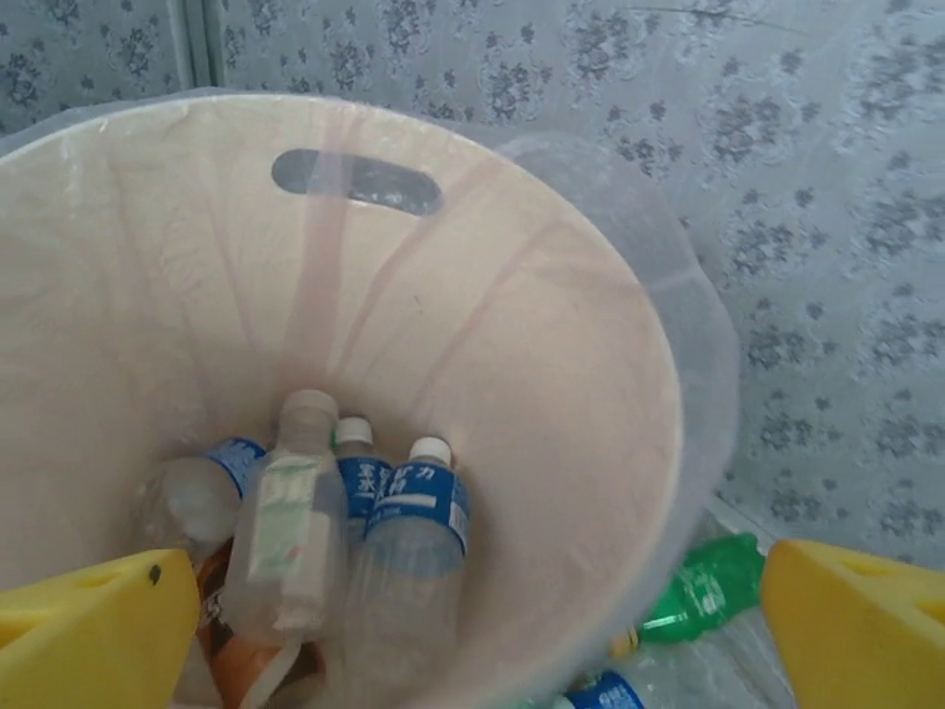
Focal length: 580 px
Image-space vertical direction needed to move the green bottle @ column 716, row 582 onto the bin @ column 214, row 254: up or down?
Up.
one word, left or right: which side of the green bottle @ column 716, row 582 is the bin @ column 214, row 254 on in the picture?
Left.
